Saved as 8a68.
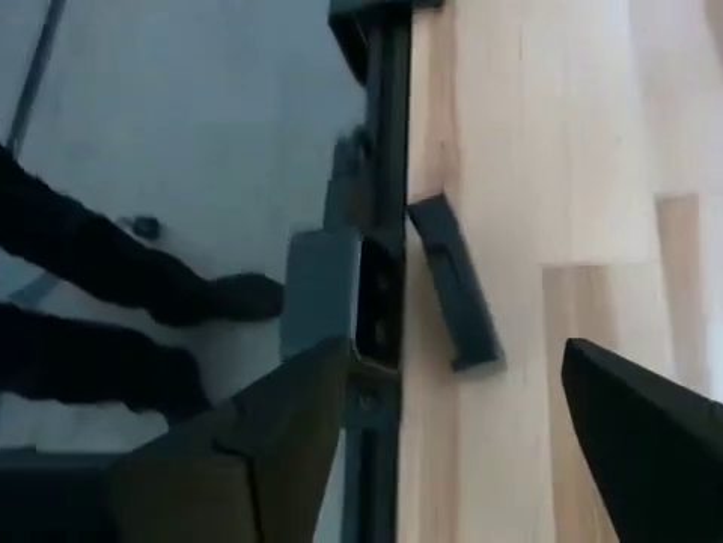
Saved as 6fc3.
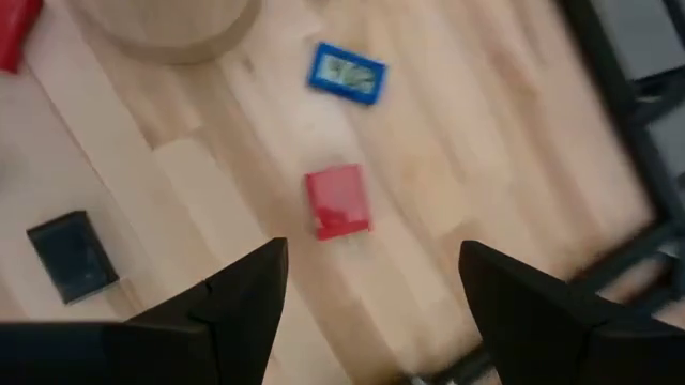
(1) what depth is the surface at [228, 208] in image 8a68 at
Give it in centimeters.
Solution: 128.9 cm
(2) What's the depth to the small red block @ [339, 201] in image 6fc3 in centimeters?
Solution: 27.8 cm
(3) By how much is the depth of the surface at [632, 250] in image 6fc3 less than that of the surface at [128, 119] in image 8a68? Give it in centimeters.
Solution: 114.9 cm
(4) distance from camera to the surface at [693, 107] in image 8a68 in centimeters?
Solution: 18.2 cm
